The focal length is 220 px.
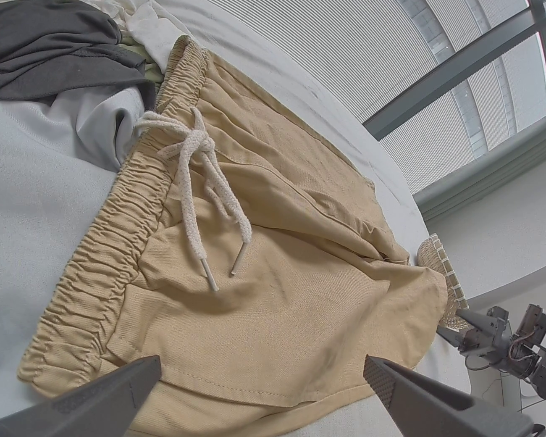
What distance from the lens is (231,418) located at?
3.21 inches

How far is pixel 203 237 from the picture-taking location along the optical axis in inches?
5.14

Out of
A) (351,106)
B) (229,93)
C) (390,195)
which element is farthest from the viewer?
(351,106)

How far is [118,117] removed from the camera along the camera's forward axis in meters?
0.10

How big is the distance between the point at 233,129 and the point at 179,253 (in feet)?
0.37

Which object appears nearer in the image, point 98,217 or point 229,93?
point 98,217

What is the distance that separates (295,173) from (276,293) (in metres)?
0.11

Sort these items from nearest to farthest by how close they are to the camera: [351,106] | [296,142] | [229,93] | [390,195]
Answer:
[229,93]
[296,142]
[390,195]
[351,106]

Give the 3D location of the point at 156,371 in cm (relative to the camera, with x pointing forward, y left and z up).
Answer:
(7.2, 5.1, -6.6)

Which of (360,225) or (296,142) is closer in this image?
(360,225)

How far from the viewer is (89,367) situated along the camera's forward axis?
58mm

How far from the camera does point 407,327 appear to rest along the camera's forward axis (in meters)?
0.27

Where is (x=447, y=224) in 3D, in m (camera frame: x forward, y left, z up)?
(1.626, -1.523, 0.002)

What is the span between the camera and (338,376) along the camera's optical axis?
0.525 ft

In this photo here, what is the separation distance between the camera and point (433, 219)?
1725 millimetres

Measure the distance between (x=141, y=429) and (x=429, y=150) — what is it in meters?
1.85

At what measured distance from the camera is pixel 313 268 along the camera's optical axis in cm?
19.5

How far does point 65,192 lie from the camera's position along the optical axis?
0.08 m

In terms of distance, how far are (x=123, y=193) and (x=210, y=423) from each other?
0.418ft

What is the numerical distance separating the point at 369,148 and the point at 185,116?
0.81 metres

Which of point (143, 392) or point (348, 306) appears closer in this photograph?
point (143, 392)

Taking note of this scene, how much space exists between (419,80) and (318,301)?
1.58 meters

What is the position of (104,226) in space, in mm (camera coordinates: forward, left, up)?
(88, 81, -1)
